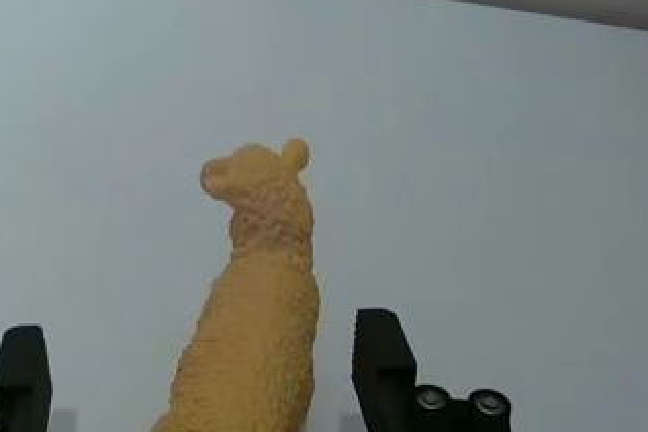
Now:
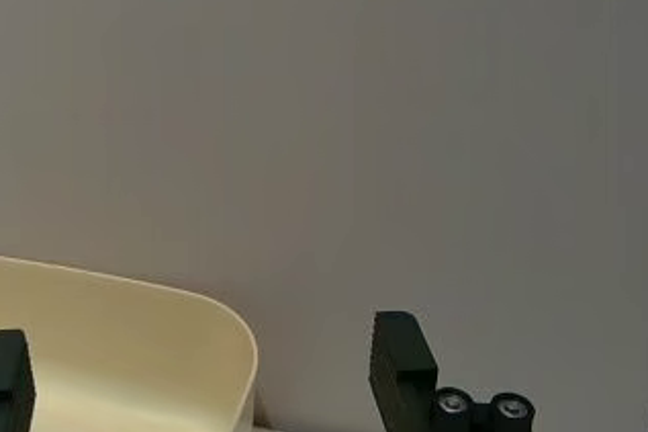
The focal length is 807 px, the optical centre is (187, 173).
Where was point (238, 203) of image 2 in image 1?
out of view
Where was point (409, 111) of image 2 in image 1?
out of view
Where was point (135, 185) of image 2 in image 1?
out of view
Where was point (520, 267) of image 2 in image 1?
out of view
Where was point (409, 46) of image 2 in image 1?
out of view
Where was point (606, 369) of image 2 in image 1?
out of view
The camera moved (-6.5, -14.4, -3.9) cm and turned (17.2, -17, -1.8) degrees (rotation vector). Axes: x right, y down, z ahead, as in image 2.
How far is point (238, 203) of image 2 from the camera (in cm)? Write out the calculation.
Match in image 1: out of view, so can't triangulate
Estimated depth ≈ 39.4 cm
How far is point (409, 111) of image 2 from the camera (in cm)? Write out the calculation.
Match in image 1: out of view, so can't triangulate
Estimated depth ≈ 34.5 cm
